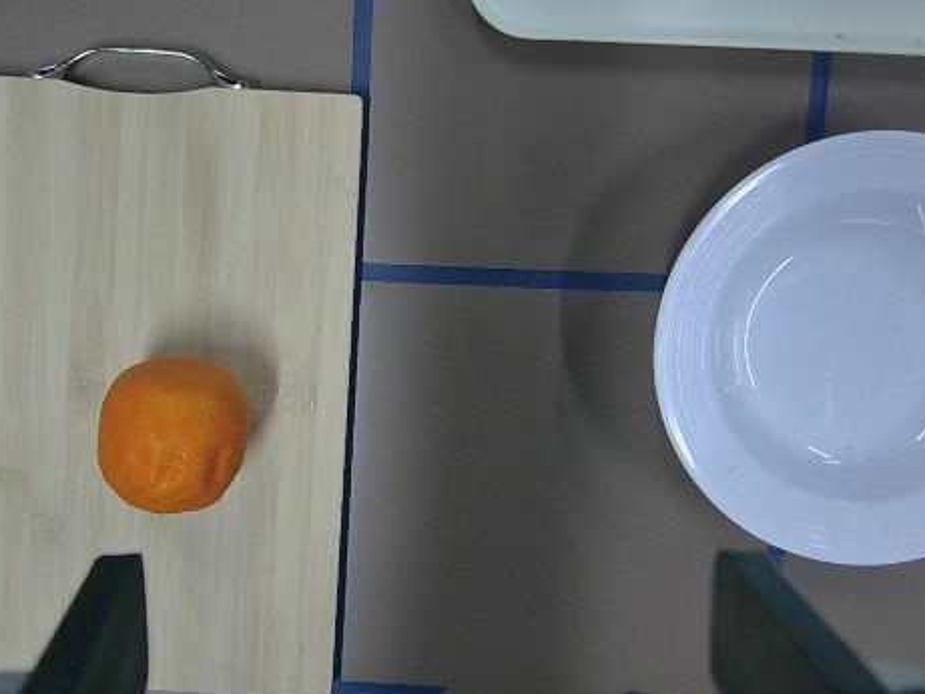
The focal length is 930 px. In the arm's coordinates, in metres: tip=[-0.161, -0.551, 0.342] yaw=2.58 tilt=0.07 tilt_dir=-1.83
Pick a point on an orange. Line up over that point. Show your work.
Orange: pixel (175, 412)
Where the gripper would land: (390, 321)
Gap right in the image ≈ -0.102 m
Gap up in the image ≈ -0.030 m
Image right, in the arm's axes = (cos(yaw), sin(yaw)) = (cos(2.58), sin(2.58)) = (-0.846, 0.533)
Image up, in the arm's axes = (-sin(yaw), cos(yaw)) = (-0.533, -0.846)
Move = gap right × image right + gap up × image up = -0.102 × (-0.846, 0.533) + (-0.030) × (-0.533, -0.846) = (0.102, -0.029) m
Target = tip + move = (-0.161, -0.551) + (0.102, -0.029) = (-0.059, -0.580) m
Distance to move = √(0.102² + (-0.029)²) = 0.106 m
Lined up already (within 0.02 m)? 0.106 ≥ 0.02, so no
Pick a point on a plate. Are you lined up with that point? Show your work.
Plate: pixel (821, 321)
Where the gripper would land: (390, 321)
Gap right in the image ≈ 0.229 m
Gap up in the image ≈ -0.005 m
Image right, in the arm's axes = (cos(yaw), sin(yaw)) = (cos(2.58), sin(2.58)) = (-0.846, 0.533)
Image up, in the arm's axes = (-sin(yaw), cos(yaw)) = (-0.533, -0.846)
Move = gap right × image right + gap up × image up = 0.229 × (-0.846, 0.533) + (-0.005) × (-0.533, -0.846) = (-0.191, 0.126) m
Target = tip + move = (-0.161, -0.551) + (-0.191, 0.126) = (-0.352, -0.425) m
Distance to move = √((-0.191)² + 0.126²) = 0.229 m
Lined up (within 0.02 m)? 0.229 ≥ 0.02, so no
